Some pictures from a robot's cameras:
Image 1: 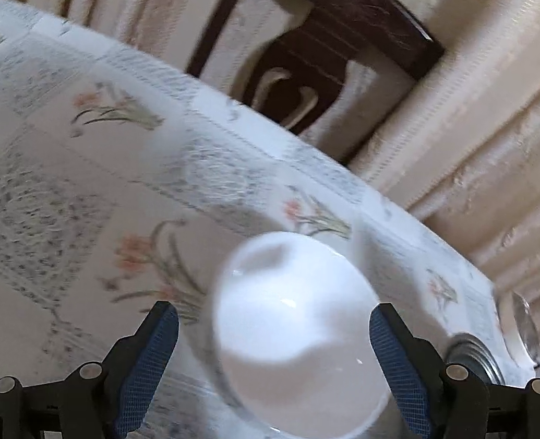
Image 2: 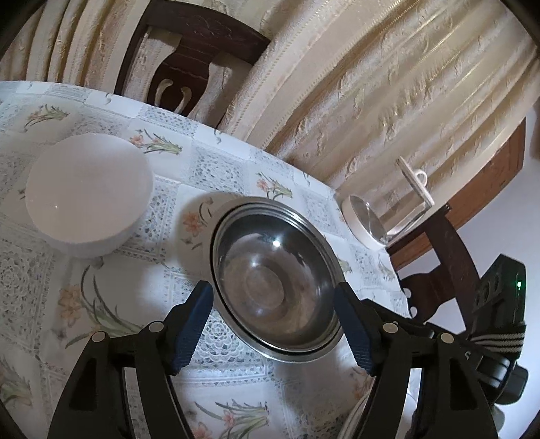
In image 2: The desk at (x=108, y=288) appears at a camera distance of 13 cm.
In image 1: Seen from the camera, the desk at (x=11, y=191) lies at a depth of 15 cm.
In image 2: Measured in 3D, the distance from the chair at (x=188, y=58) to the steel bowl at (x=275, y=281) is 56 cm.
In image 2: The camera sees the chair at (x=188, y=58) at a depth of 41 cm.
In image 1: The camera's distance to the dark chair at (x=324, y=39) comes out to 48 cm.
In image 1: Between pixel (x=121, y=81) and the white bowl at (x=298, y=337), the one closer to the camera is the white bowl at (x=298, y=337).
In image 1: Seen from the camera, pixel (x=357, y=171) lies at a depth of 55 cm.
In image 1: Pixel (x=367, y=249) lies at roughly 31 cm from the camera.
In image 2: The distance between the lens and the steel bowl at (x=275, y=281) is 23 cm.
